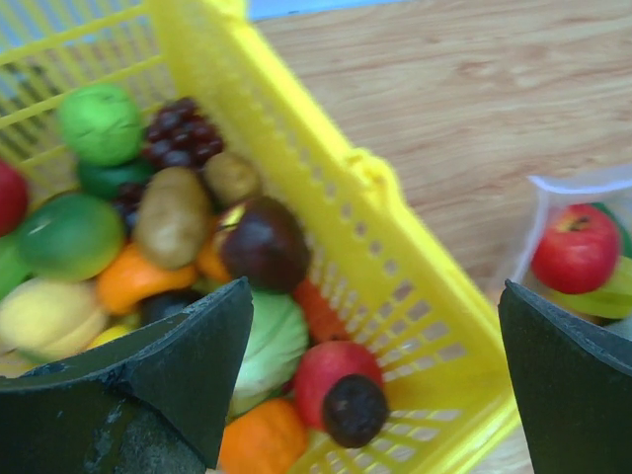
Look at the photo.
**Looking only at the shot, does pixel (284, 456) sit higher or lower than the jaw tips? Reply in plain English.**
In the shot, pixel (284, 456) appears lower than the jaw tips.

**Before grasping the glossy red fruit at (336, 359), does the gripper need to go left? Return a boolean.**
True

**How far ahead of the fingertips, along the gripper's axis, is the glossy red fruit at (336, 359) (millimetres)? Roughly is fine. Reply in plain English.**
Around 62 mm to go.

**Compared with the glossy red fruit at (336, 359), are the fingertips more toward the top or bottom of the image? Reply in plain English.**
The fingertips are nearer the top of the image than the glossy red fruit at (336, 359).

